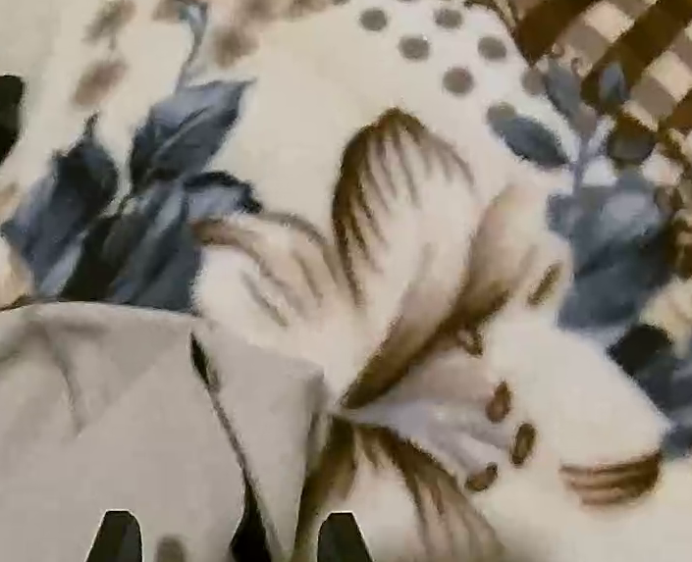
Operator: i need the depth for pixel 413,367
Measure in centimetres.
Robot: 18.6 centimetres, roughly.
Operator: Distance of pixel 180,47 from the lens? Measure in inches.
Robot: About 9.2 inches.
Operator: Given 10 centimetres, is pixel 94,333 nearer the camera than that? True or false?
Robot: False
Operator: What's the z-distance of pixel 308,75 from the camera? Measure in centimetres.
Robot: 21.9 centimetres from the camera.
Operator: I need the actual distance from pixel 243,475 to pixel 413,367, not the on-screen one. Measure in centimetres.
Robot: It comes to 6.1 centimetres.
